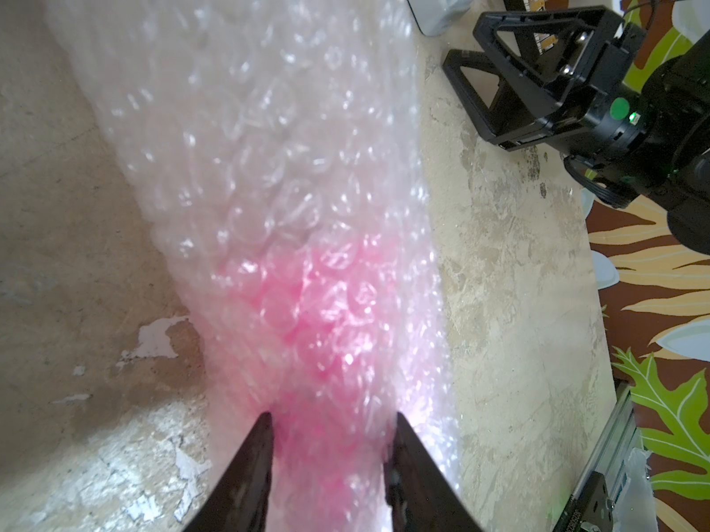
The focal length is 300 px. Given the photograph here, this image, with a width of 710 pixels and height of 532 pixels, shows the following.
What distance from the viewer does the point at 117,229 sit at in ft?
0.380

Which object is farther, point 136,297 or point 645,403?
point 645,403

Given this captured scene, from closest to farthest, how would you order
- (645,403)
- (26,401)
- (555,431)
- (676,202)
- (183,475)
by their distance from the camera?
1. (26,401)
2. (183,475)
3. (676,202)
4. (555,431)
5. (645,403)

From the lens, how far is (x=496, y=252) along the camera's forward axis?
31.3 cm

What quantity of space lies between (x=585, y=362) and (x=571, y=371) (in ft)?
0.160

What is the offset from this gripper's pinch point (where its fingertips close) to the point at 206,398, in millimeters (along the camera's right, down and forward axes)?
(-61, 8, 38)

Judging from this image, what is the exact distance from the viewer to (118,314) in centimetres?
11.4

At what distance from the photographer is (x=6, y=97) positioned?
0.320ft

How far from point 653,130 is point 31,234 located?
0.388 metres

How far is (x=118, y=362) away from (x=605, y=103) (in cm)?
32.5

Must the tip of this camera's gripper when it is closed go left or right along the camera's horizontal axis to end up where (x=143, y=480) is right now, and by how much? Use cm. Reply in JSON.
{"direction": "left", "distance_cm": 7.9}

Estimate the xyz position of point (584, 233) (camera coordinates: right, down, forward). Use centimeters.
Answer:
(35.0, -4.7, 48.9)

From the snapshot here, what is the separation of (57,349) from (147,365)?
1.21 inches

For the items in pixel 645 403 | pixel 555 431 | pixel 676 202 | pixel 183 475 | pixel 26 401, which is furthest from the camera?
pixel 645 403

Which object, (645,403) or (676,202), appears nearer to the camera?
(676,202)

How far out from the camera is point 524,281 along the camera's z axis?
0.347 meters

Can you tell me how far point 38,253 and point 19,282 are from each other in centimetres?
1.1

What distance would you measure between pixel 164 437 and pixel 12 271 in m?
0.082

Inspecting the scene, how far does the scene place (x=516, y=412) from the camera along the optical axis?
31.3cm

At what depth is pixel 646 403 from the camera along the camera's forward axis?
0.552 m

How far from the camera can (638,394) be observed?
0.556 metres

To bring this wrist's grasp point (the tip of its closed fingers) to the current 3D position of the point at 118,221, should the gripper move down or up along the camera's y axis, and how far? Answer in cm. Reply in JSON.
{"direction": "up", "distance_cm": 6.7}

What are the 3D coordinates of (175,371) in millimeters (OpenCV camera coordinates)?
(-80, 44, 126)

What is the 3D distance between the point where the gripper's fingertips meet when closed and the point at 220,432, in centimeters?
7.1

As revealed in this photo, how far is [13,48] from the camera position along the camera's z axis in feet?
0.326

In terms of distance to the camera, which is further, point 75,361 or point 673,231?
point 673,231

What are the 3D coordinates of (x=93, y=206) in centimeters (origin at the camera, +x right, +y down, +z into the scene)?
(-10.6, -2.3, 11.2)
